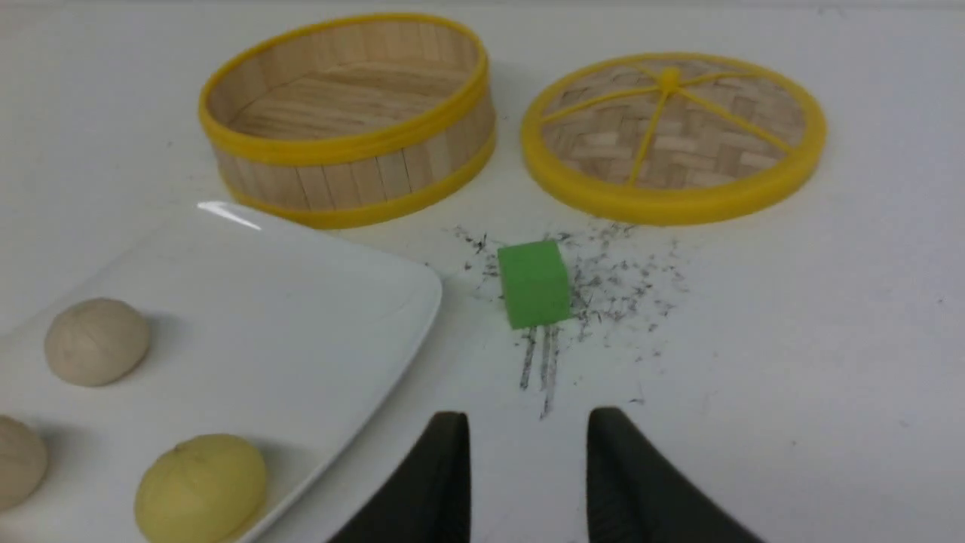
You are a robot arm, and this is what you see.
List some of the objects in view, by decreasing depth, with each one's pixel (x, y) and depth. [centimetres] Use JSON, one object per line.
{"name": "bamboo steamer basket", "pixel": [373, 118], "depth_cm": 54.0}
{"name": "beige round object", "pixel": [679, 122], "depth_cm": 47.3}
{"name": "woven bamboo steamer lid", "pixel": [671, 138], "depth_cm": 46.7}
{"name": "white plate", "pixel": [284, 337], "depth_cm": 40.4}
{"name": "green block", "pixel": [536, 289], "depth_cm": 37.6}
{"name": "beige round object", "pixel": [94, 342], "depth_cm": 37.4}
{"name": "beige round object", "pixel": [23, 455], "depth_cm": 32.9}
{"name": "yellow potato", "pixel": [206, 489], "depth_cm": 28.8}

